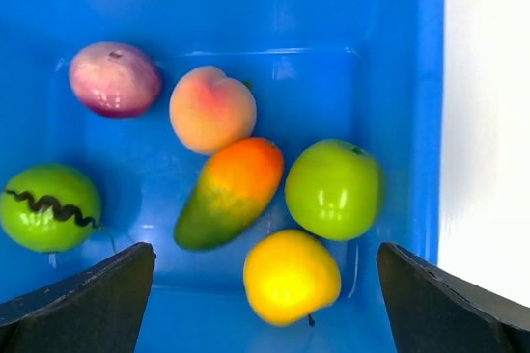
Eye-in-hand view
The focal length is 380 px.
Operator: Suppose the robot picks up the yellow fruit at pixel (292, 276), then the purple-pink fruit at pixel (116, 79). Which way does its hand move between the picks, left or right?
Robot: Left.
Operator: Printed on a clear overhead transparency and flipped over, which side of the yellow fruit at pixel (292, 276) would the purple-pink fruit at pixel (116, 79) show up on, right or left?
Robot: Right.
